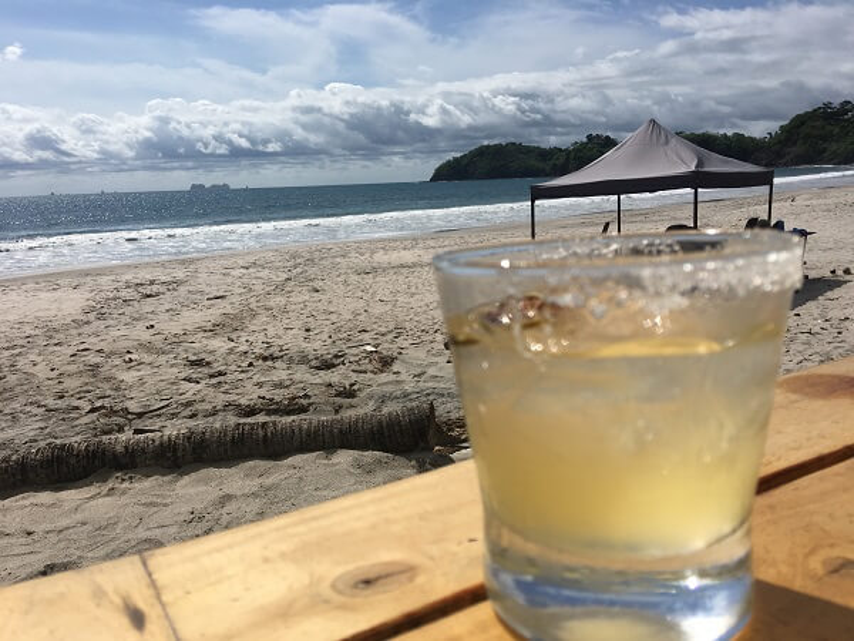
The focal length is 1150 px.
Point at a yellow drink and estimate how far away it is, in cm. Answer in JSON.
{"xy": [618, 433], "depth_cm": 26.7}
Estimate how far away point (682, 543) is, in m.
0.267
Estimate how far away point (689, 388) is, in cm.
26.7
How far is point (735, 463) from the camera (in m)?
0.270
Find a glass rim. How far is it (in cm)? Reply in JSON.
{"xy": [624, 264], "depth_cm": 26.3}
